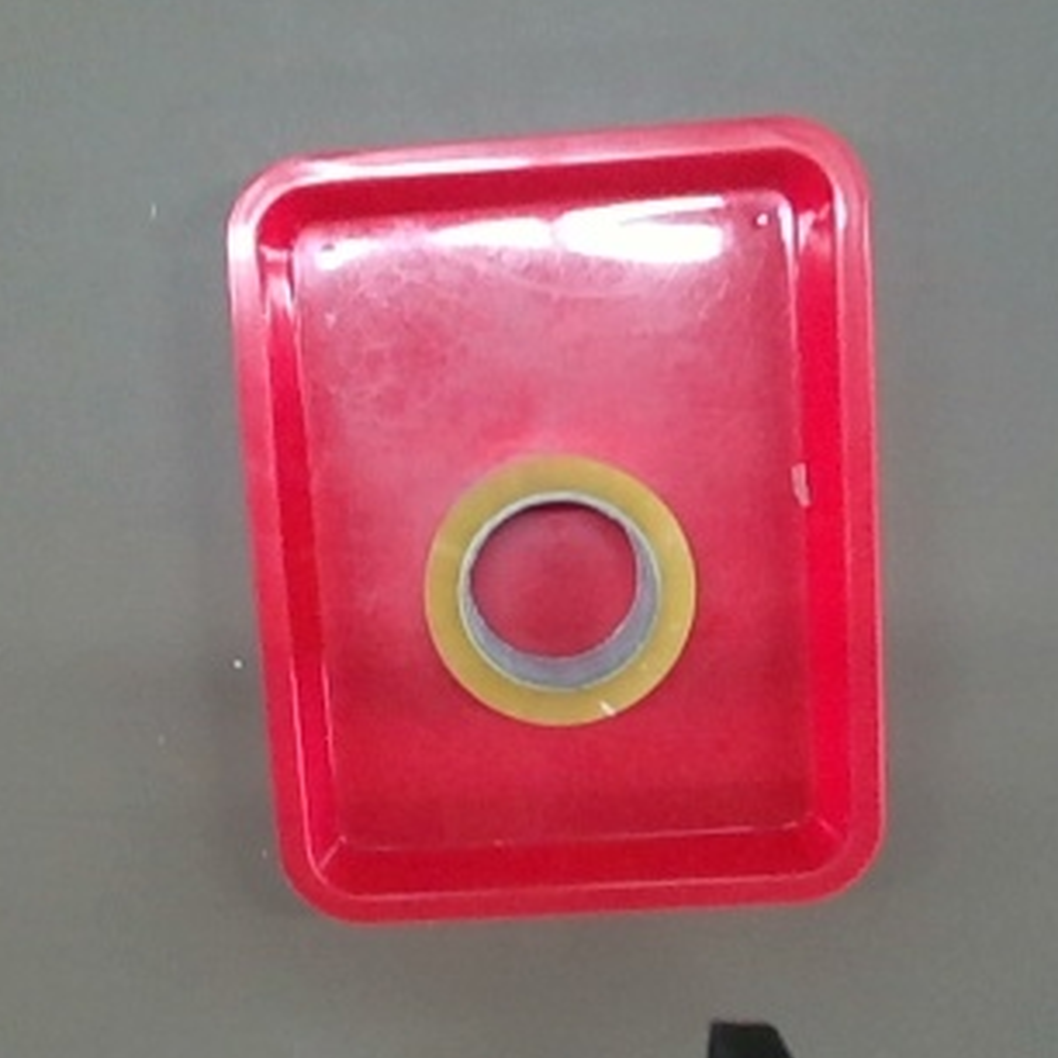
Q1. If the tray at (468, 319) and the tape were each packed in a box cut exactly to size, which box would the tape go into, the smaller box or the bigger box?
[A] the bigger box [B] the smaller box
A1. [B]

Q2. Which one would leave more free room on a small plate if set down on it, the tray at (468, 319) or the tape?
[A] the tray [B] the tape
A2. [B]

